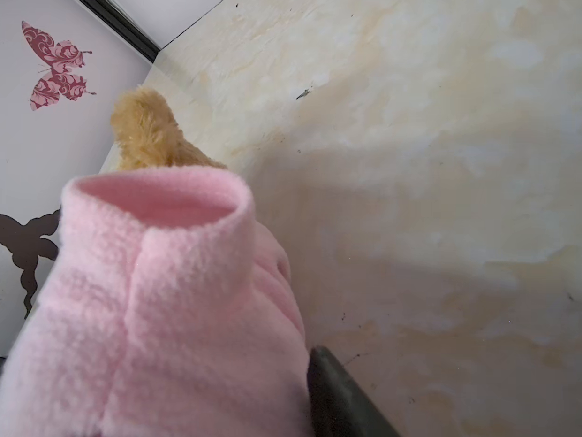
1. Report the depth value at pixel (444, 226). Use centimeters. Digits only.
17.5
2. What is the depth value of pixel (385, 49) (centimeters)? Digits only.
24.6
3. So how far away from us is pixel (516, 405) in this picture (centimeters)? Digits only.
13.9
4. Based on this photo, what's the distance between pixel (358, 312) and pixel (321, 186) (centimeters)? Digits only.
8.2
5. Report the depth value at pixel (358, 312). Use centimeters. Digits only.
18.2
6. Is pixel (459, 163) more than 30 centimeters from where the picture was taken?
No.
